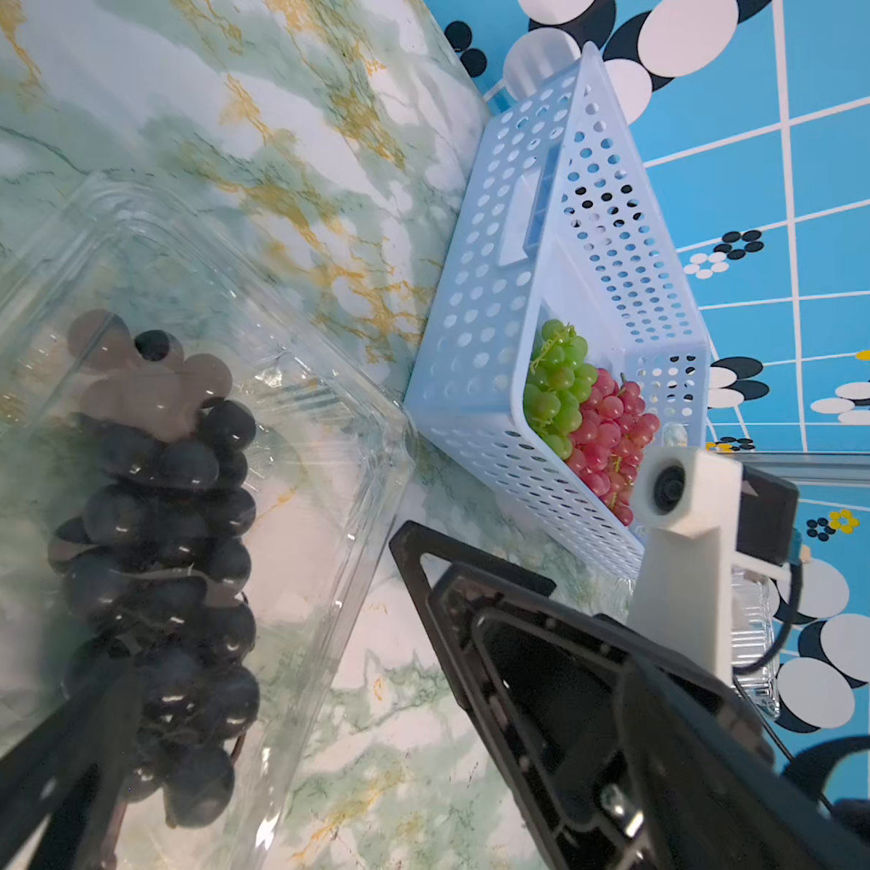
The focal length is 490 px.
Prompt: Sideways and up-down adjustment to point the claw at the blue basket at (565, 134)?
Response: right by 112mm, up by 93mm

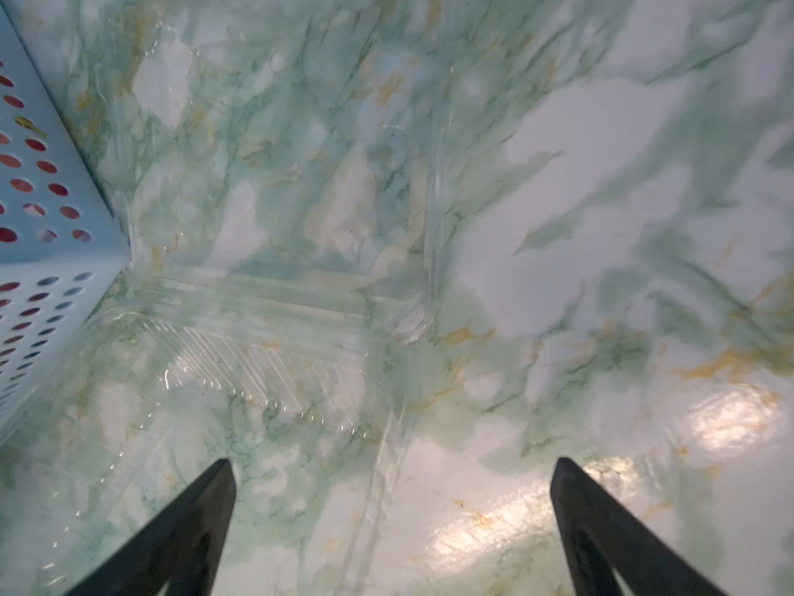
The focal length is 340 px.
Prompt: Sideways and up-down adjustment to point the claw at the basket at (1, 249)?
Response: left by 181mm, up by 29mm

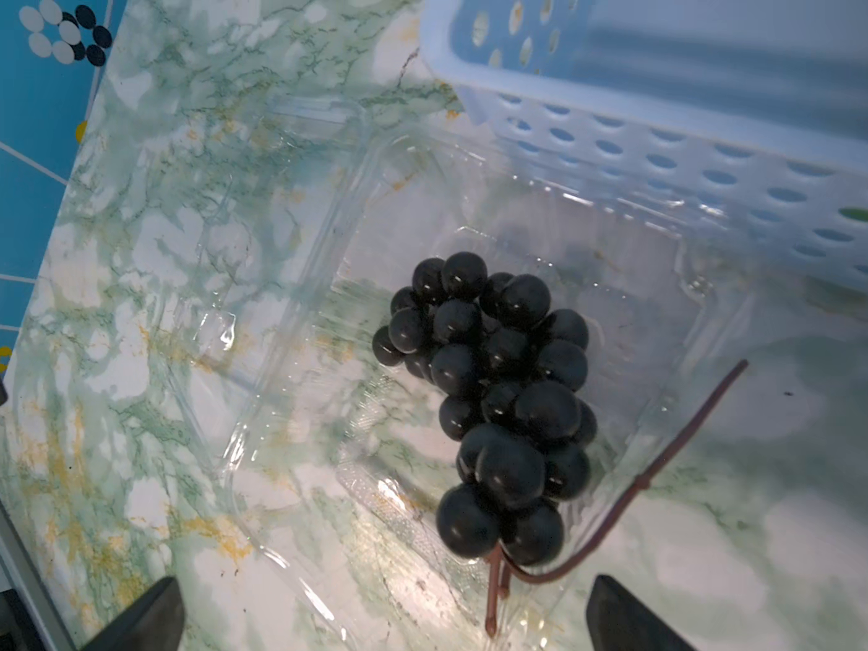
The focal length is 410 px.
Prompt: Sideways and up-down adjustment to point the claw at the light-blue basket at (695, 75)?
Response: right by 122mm, up by 110mm

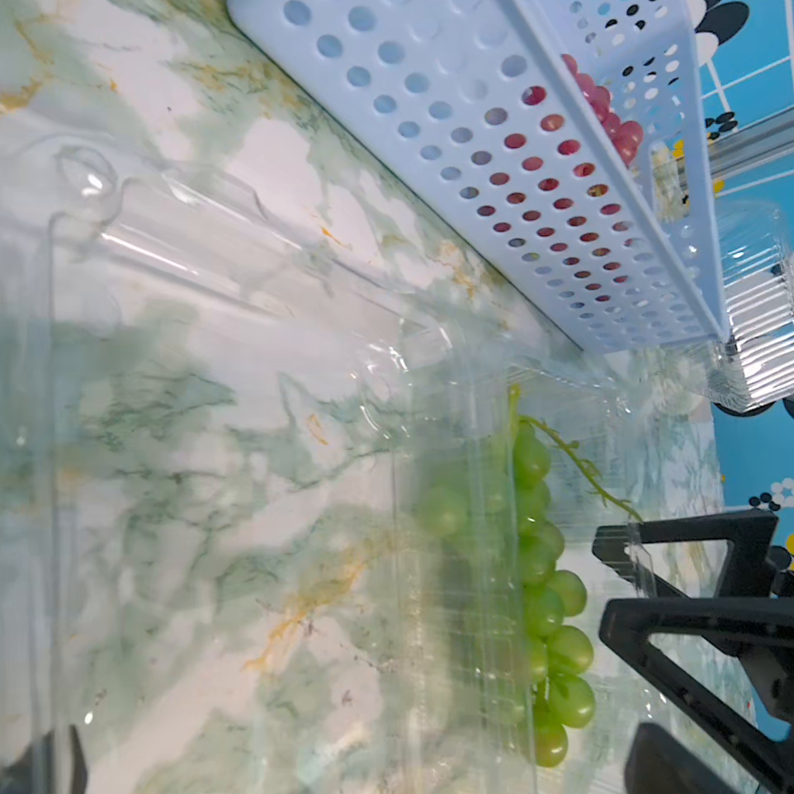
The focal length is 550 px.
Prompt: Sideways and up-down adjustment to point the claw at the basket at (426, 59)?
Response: right by 28mm, up by 111mm

